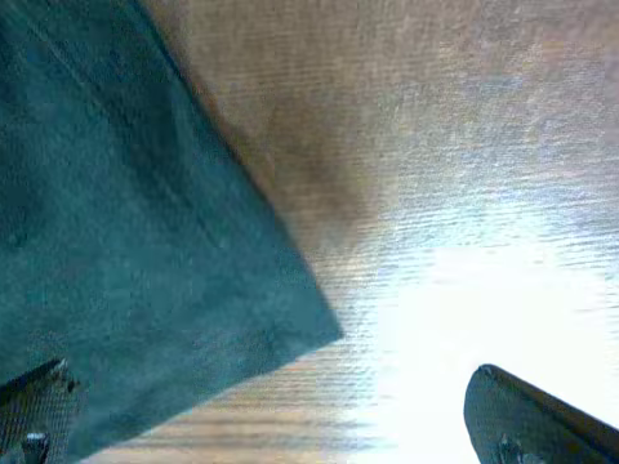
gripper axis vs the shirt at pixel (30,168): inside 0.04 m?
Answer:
no
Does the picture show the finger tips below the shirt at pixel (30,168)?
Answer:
yes
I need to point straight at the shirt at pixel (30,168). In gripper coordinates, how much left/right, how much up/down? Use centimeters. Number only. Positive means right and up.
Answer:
[-7.5, 3.5]
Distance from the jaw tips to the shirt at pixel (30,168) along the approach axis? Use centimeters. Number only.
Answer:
5.3
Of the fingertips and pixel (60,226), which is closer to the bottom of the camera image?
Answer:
the fingertips
